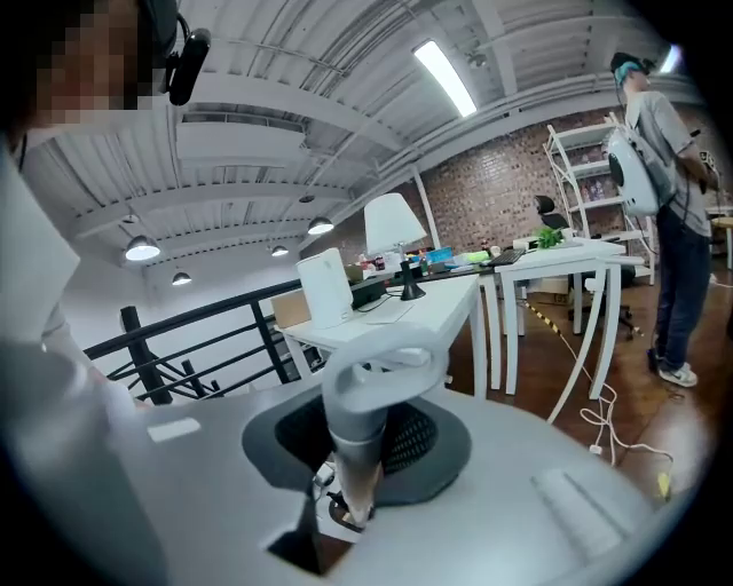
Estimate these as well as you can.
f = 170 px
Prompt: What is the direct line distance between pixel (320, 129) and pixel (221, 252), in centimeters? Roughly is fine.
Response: 524

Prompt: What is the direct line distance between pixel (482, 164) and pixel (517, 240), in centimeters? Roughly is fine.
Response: 223

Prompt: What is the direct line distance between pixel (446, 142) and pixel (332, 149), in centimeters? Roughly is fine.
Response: 195

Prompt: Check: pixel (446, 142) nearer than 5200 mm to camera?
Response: yes

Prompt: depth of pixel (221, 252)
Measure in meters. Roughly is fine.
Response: 4.90

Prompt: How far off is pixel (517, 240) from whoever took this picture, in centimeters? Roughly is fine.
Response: 90

